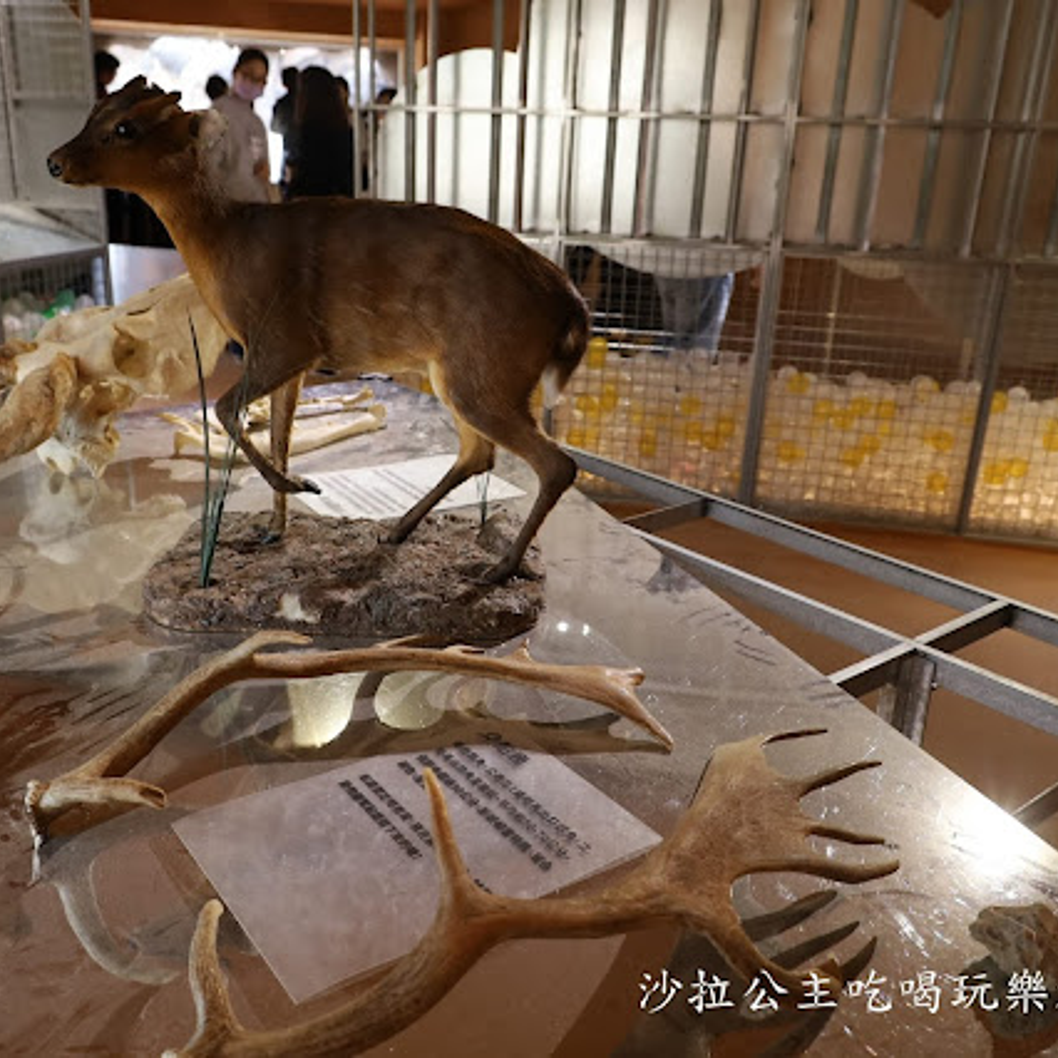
### What's the span of the taxidermy deer along its longest direction? I need it in meters. Tell me briefly.
around 0.93 metres

### depth from camera for the taxidermy deer
I need it in meters. Tell me briefly.
1.93 metres from the camera.

